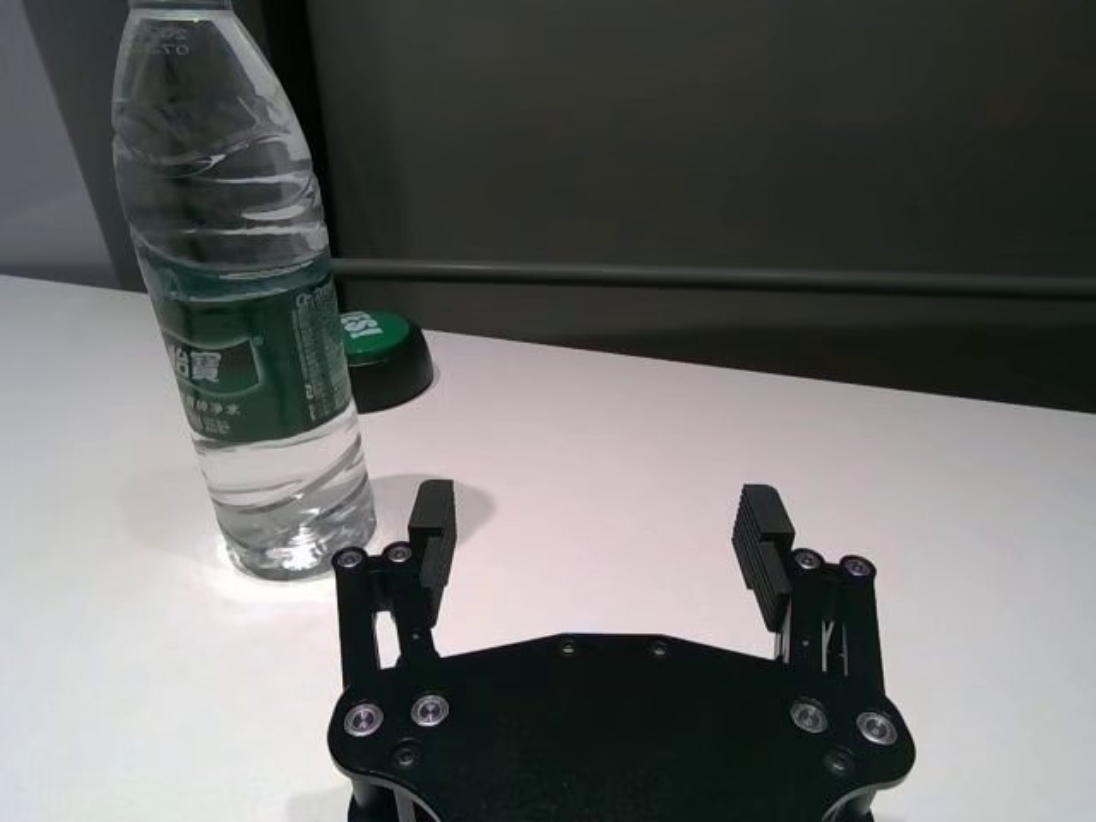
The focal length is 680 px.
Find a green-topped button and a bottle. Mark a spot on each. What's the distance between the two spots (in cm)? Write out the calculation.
Green-topped button: at (389, 363), depth ≈ 38.1 cm
Bottle: at (223, 206), depth ≈ 19.8 cm
Gap in the image plane ≈ 3.2 cm
Depth gap = 38.1 - 19.8 = 18.3 cm
Distance = √(gap in the image plane² + depth gap²) = √(3.2² + 18.3²) = 18.6 cm
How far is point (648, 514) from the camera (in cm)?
31.1
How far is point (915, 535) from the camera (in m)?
0.30
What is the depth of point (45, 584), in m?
0.27
